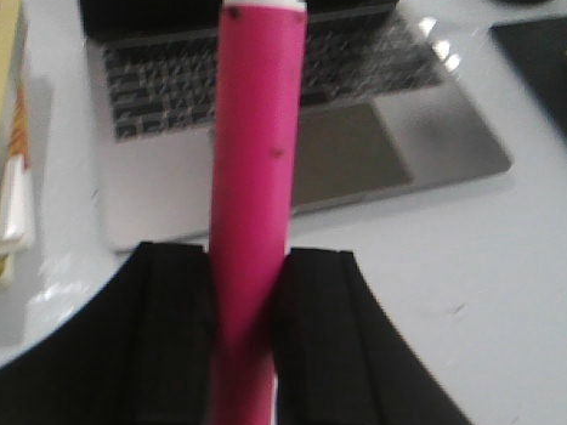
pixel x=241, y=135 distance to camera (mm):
99
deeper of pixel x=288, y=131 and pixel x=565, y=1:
pixel x=565, y=1
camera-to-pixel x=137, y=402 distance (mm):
75
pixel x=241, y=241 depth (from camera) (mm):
105
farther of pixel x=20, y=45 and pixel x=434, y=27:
pixel x=434, y=27
